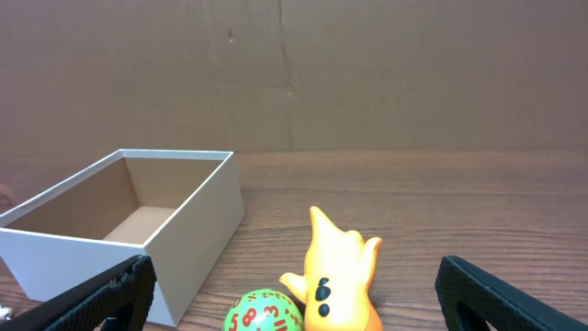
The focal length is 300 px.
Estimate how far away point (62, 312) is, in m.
0.06
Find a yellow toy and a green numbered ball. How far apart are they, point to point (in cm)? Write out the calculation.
Yellow toy: pixel (332, 288), depth ≈ 23.6 cm
Green numbered ball: pixel (264, 311), depth ≈ 21.9 cm
Offset in the image plane ≈ 5.3 cm
Depth offset = 23.6 − 21.9 = 1.7 cm
Total distance = √(offset in the image plane² + depth offset²) = √(5.3² + 1.7²) = 5.6 cm
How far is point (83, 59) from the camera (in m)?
0.61
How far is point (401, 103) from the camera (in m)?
0.57
